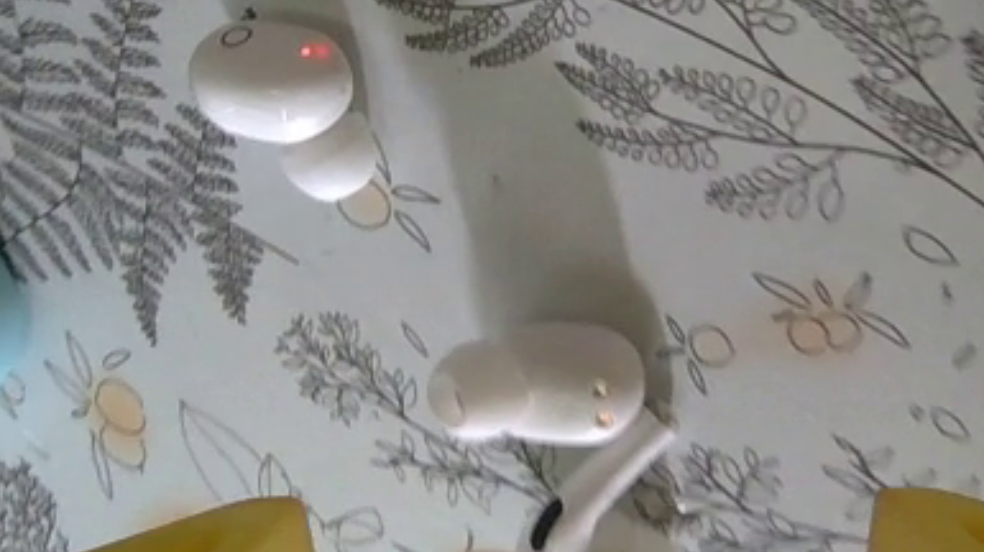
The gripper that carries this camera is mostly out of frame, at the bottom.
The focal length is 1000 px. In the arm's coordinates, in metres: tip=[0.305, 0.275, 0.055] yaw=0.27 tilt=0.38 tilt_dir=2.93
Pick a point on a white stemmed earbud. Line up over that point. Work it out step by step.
White stemmed earbud: at (607, 540)
Where the gripper would land: (693, 350)
Error right in the image: about -0.009 m
Error up in the image: about -0.026 m
Image right, in the arm's axes = (cos(yaw), sin(yaw)) = (cos(0.27), sin(0.27)) = (0.964, 0.267)
Image up, in the arm's axes = (-sin(yaw), cos(yaw)) = (-0.267, 0.964)
Move = error right * image right + error up * image up = -0.009 * (0.964, 0.267) + (-0.026) * (-0.267, 0.964) = (-0.002, -0.027) m
Goal = tip + move = (0.305, 0.275) + (-0.002, -0.027) = (0.303, 0.248) m
Length of the move = sqrt((-0.002)^2 + (-0.027)^2) = 0.027 m
Lined up to begin with (within 0.02 m)? 0.027 >= 0.02, so no
